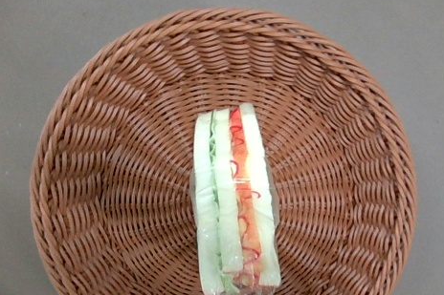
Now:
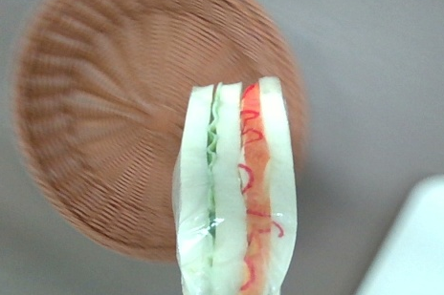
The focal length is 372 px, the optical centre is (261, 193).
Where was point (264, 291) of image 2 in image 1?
moved
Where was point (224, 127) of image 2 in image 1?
moved
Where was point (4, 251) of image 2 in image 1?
out of view
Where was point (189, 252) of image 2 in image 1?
moved
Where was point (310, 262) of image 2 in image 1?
out of view
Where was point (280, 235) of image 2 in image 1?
moved
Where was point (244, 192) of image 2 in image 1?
moved
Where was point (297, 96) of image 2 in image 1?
[413, 207]
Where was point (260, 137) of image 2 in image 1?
moved
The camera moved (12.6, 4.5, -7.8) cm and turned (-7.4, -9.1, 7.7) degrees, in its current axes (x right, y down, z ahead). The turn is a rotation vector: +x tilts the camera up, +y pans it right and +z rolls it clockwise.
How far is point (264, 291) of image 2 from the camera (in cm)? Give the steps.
Match in image 1: it moved, so can't triangulate
Depth by eye ~ 13.8 cm
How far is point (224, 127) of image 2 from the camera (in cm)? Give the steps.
Match in image 1: it moved, so can't triangulate
Depth by eye ~ 16.6 cm
